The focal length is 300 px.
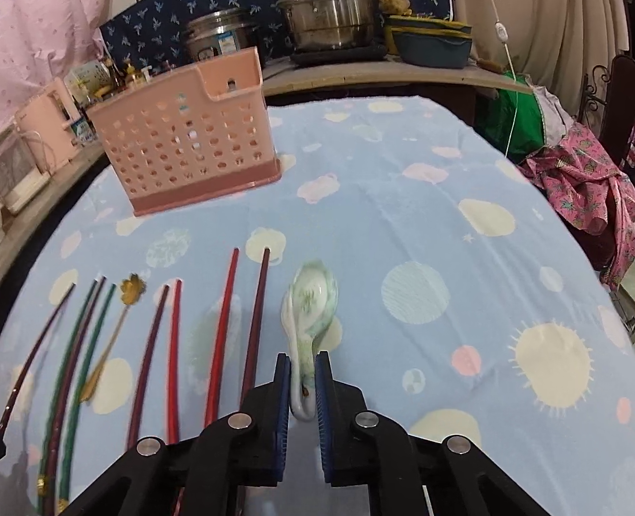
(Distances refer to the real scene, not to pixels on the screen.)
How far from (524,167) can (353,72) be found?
0.580 m

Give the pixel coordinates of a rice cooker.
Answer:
(218,34)

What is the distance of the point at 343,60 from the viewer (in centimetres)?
71.8

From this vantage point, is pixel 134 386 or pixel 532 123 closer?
pixel 134 386

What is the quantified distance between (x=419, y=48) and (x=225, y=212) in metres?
0.698

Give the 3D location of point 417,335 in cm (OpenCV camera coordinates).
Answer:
(6.0, 4.5, 16.6)

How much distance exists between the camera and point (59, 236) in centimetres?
33.8

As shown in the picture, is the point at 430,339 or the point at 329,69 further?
the point at 329,69

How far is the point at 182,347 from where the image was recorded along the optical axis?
181 mm

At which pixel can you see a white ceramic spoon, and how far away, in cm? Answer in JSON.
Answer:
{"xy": [312, 303], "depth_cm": 14.4}

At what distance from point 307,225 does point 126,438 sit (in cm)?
21.2

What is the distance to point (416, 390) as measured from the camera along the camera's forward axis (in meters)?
0.143

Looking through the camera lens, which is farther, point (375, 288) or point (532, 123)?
point (532, 123)

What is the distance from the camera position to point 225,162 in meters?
0.288

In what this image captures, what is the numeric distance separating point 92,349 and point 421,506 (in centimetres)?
25.6

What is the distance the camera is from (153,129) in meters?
0.245

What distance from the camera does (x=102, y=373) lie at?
0.170 metres

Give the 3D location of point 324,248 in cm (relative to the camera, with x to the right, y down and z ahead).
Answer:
(0.5, -0.7, 22.6)

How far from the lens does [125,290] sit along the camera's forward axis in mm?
217
